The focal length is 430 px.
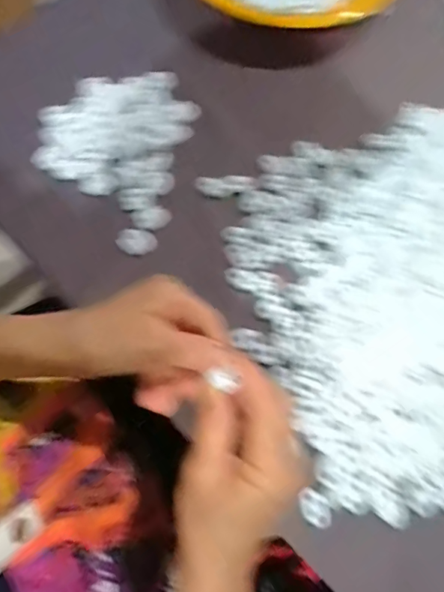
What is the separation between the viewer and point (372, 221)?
1.197ft

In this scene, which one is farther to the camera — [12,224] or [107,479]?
[12,224]

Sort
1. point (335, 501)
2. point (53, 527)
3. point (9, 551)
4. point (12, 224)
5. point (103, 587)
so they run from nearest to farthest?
1. point (9, 551)
2. point (53, 527)
3. point (103, 587)
4. point (335, 501)
5. point (12, 224)

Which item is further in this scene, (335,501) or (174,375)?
(335,501)

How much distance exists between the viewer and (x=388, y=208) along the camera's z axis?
365mm

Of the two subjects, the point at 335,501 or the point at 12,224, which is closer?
the point at 335,501

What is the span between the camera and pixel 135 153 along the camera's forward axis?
0.374 meters

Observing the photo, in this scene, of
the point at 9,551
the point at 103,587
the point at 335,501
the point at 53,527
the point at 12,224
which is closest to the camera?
the point at 9,551

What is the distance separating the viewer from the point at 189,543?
253mm

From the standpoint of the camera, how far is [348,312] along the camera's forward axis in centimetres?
34.7

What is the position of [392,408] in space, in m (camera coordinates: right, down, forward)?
(0.130, 0.084, 0.339)

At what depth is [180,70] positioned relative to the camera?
1.295 feet

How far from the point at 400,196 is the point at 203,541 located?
0.984ft

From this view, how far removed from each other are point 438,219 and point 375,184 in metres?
0.060

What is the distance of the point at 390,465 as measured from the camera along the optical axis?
335 mm

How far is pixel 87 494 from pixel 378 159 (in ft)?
1.194

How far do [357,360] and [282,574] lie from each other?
0.640 metres

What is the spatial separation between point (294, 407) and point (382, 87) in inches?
13.26

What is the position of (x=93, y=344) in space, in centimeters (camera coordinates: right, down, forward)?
(-7.2, 2.6, 24.1)

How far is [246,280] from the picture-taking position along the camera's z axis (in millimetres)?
361

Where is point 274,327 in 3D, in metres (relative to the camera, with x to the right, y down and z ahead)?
(0.043, 0.025, 0.358)

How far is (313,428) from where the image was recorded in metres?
0.339

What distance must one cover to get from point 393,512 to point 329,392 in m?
0.096
